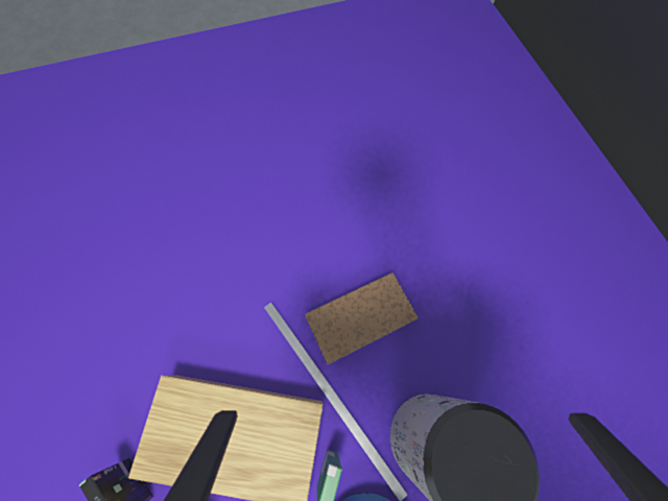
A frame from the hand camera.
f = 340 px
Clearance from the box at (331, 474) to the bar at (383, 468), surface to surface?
2.0 centimeters
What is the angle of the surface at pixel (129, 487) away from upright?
0°
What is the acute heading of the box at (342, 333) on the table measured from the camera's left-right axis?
26°
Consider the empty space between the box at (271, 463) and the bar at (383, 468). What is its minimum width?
0.6 centimeters
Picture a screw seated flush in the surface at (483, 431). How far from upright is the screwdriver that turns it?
0°
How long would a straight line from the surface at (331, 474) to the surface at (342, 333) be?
11.2 centimeters
